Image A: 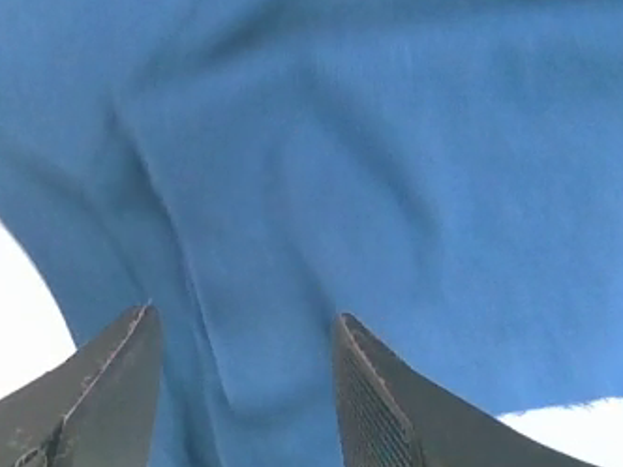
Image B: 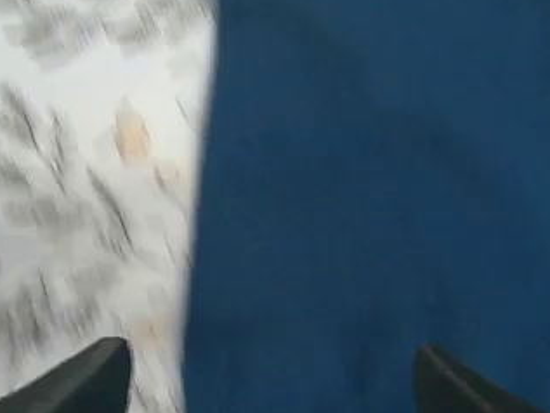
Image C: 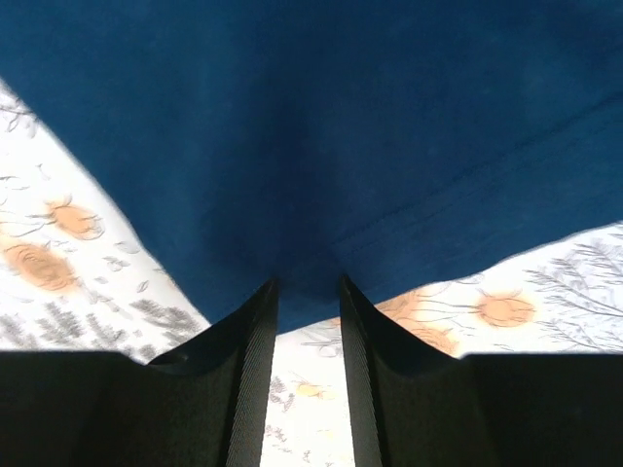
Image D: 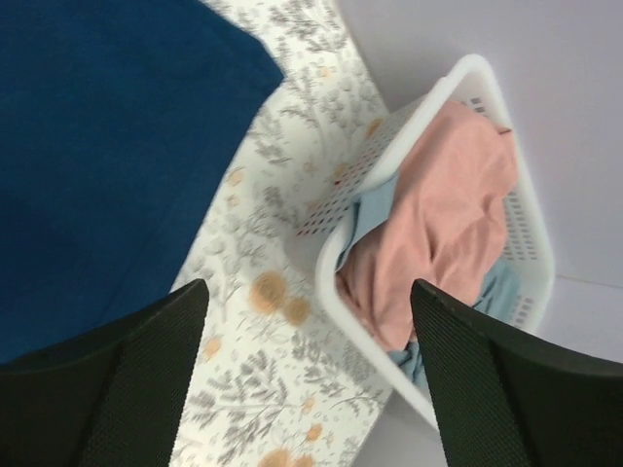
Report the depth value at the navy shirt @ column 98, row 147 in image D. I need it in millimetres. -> ~246 millimetres
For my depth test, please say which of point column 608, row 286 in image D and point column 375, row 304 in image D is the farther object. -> point column 608, row 286 in image D
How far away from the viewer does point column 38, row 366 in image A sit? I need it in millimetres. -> ~221 millimetres
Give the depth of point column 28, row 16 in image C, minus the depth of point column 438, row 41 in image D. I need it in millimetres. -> -245 millimetres
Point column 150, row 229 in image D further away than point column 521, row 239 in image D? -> no
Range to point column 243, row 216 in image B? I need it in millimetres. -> ~240 millimetres
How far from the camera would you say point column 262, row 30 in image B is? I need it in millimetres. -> ~243 millimetres
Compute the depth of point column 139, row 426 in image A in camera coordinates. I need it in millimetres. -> ~125 millimetres
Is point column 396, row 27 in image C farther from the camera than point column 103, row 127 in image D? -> no
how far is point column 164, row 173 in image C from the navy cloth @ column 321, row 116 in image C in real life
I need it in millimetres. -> ~58 millimetres
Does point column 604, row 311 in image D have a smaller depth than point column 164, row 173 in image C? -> no
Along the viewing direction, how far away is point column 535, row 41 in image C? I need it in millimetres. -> ~93 millimetres
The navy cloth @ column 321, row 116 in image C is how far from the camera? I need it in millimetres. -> ~110 millimetres
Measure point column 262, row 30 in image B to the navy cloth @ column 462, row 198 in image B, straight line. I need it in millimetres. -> ~92 millimetres
